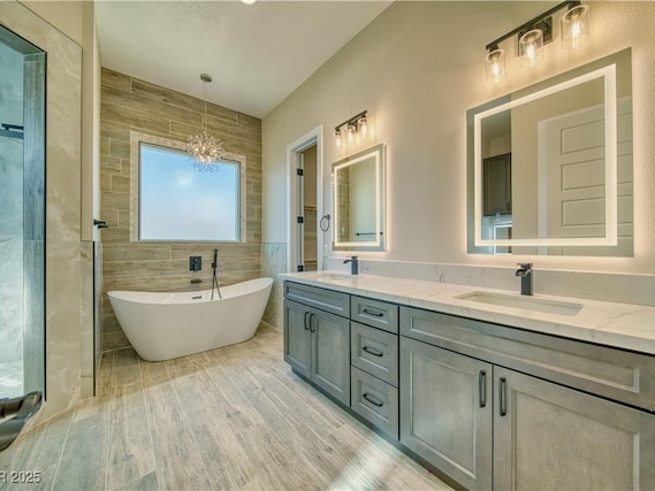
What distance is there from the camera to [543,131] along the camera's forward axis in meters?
1.43

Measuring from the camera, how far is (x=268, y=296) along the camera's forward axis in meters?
3.64

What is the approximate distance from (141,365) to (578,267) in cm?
355

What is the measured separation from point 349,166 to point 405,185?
74cm

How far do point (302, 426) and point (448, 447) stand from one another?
919 mm

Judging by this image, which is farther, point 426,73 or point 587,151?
point 426,73

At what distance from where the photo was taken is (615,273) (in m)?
1.18

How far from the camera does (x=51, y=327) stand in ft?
6.71

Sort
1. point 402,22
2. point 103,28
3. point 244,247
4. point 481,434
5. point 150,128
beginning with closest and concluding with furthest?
point 481,434 → point 402,22 → point 103,28 → point 150,128 → point 244,247

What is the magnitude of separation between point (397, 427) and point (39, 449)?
2020mm

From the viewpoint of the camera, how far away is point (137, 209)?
3.39 meters

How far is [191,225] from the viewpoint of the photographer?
3777 millimetres

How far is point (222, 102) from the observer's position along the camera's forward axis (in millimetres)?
3859

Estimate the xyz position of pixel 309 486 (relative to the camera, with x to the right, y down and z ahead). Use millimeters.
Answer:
(-81, 1147, 1347)

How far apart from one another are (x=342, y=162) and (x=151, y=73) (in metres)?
2.43

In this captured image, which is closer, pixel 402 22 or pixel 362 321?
pixel 362 321

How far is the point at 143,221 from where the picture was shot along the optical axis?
3457 mm

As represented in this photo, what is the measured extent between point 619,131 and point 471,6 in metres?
1.17

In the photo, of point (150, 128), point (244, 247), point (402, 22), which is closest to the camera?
point (402, 22)

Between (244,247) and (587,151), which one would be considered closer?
(587,151)

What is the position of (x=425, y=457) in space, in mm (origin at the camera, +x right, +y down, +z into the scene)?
(484, 1034, 1350)

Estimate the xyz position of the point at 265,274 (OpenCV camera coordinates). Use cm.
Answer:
(-87, 41, 412)

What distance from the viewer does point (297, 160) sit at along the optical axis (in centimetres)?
362
